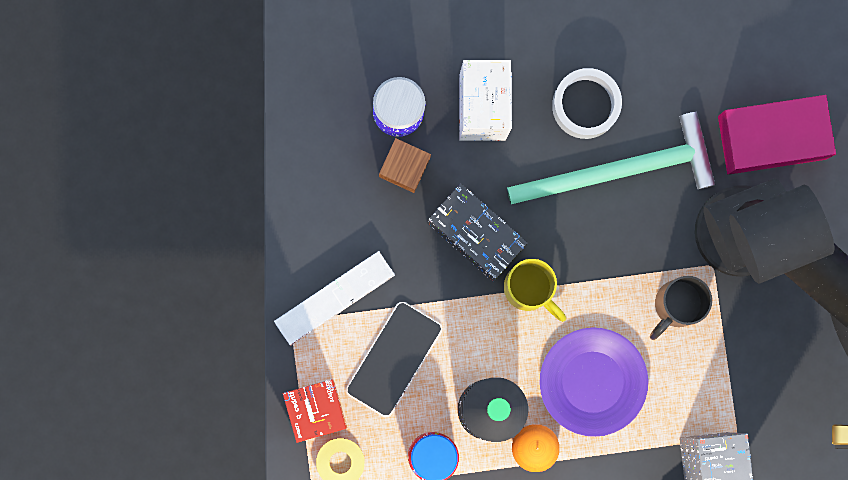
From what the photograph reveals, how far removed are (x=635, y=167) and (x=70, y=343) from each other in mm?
1219

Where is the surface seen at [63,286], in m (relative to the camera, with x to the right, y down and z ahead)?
(-0.629, 0.081, 4.419)

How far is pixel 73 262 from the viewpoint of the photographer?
14.508 feet

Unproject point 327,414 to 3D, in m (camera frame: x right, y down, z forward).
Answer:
(-0.132, 0.239, 3.460)

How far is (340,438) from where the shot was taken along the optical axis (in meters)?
3.643

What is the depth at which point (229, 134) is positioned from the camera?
444.3cm

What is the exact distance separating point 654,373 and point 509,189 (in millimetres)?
340

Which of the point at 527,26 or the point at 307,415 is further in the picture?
the point at 527,26

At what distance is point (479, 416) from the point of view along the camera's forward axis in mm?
3397

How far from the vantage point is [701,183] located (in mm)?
3671

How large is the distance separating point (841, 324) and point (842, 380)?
0.481 feet

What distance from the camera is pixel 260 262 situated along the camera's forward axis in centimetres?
442.9

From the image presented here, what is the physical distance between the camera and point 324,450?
11.928 ft

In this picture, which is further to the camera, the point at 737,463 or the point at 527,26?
the point at 527,26

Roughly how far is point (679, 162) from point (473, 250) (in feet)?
1.100

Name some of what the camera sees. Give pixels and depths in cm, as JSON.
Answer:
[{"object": "hammer", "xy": [628, 167], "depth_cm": 366.9}]

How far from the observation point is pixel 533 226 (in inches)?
145.10
